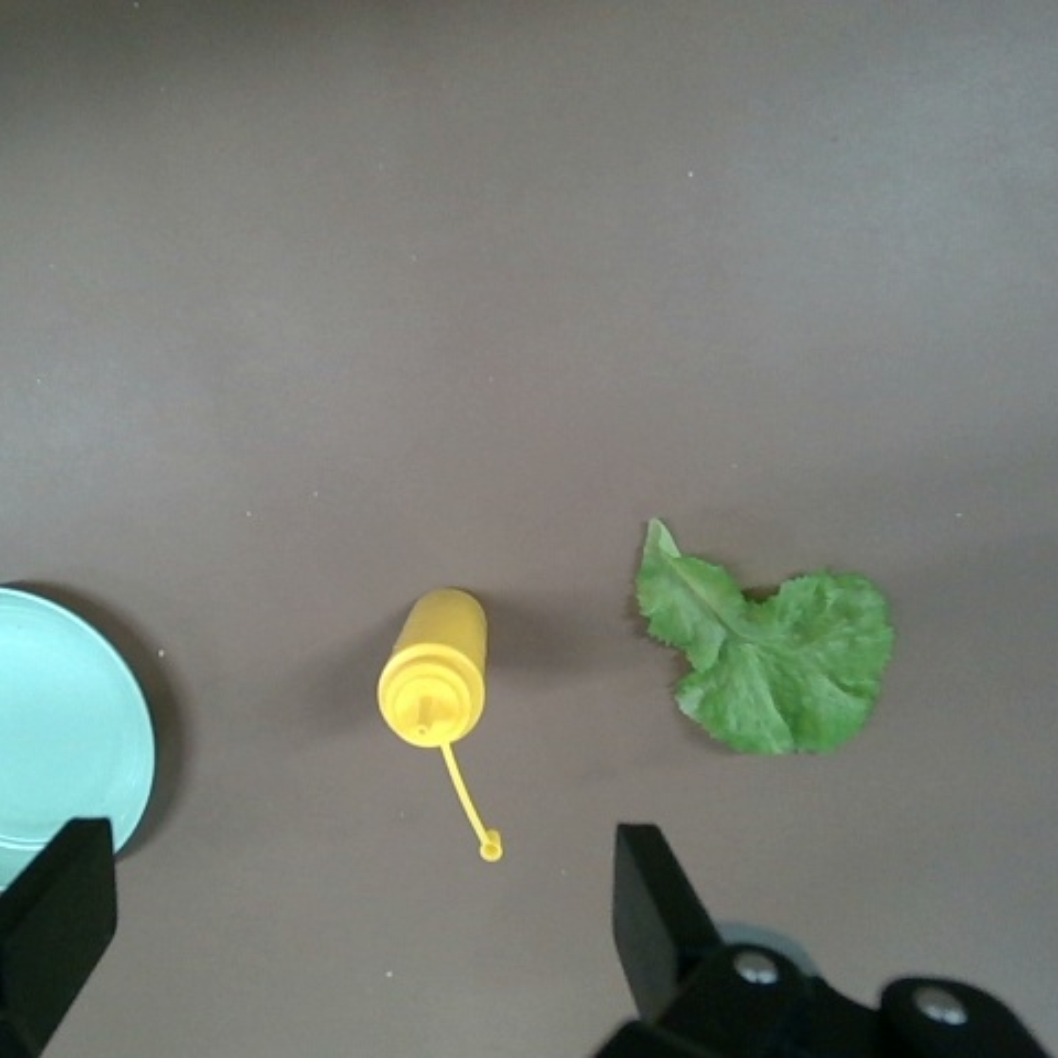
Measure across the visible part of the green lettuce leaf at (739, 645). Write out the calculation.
Physical size ≈ 14.0 cm
Edge pixels: (648, 621), (879, 684)
Size in the image = sqrt((879 - 648)^2 + (684 - 621)^2) = 239 px
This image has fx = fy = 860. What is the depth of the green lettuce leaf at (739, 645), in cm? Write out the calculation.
Distance = focal length * physical size / size in the image = 860 * 14.0 / 239 = 50.4 cm
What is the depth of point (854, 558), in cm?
49.1
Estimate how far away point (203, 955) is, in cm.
56.4
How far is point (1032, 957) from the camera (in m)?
0.517
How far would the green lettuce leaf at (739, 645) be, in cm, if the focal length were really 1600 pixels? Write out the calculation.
Distance = focal length * physical size / size in the image = 1600 * 14.0 / 239 = 93.7 cm
